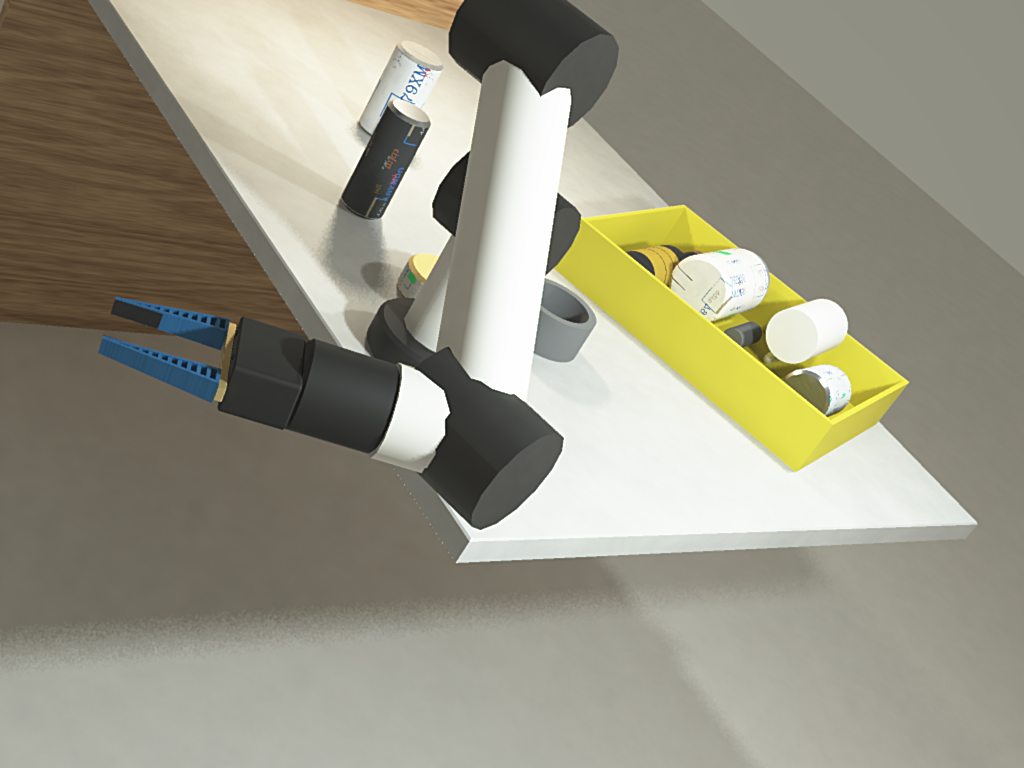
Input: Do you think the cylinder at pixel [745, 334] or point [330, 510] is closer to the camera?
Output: The cylinder at pixel [745, 334]
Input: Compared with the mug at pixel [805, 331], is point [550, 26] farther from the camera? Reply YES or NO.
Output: NO
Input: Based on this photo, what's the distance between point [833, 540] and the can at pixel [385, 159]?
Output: Approx. 0.67 metres
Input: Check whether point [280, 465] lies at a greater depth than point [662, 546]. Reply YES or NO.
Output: YES
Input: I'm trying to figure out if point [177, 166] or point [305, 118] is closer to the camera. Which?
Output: Point [305, 118]
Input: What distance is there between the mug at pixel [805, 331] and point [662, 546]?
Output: Approx. 0.50 metres
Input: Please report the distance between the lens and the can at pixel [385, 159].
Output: Approx. 1.57 metres
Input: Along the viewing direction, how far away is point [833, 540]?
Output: Approx. 1.60 metres
